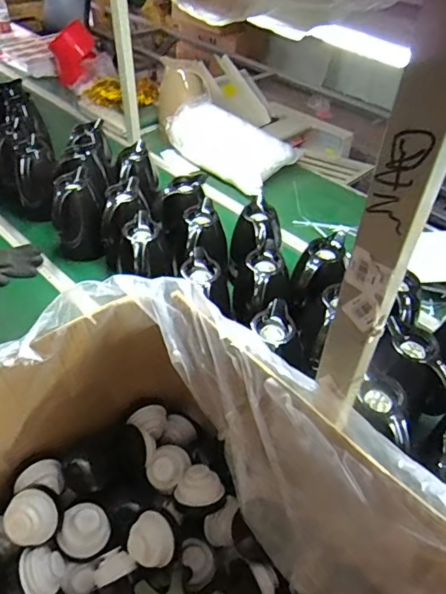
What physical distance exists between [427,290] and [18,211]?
117.9 cm

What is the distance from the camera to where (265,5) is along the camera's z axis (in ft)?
1.031

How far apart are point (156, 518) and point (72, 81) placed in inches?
75.86

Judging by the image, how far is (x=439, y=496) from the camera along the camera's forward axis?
1.403 ft

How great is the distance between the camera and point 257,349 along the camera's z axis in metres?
0.559

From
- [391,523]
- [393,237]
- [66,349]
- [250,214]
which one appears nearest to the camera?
[393,237]

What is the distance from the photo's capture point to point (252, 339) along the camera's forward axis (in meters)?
0.567

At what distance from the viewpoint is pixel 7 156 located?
1329 mm

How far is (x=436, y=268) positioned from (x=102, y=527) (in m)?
0.959

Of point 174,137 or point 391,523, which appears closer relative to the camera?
point 391,523

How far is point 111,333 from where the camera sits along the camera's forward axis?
2.067 feet

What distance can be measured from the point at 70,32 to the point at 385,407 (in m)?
1.989

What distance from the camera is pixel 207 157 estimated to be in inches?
59.47

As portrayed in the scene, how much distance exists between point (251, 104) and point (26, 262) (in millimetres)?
1400

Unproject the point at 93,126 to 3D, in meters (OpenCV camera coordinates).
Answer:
(-0.372, -0.489, 1.351)

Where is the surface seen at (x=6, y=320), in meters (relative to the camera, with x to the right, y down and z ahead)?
(-0.491, 0.053, 1.067)

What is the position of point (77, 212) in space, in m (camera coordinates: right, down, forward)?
(-0.361, -0.210, 1.165)

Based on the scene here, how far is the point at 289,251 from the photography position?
123.7cm

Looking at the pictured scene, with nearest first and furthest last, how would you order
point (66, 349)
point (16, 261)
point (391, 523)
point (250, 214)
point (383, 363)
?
point (391, 523), point (66, 349), point (383, 363), point (250, 214), point (16, 261)

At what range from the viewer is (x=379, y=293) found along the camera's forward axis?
1.287ft

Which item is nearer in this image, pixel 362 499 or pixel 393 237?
pixel 393 237

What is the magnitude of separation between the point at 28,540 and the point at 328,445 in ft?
1.377

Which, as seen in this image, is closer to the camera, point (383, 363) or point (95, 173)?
point (383, 363)
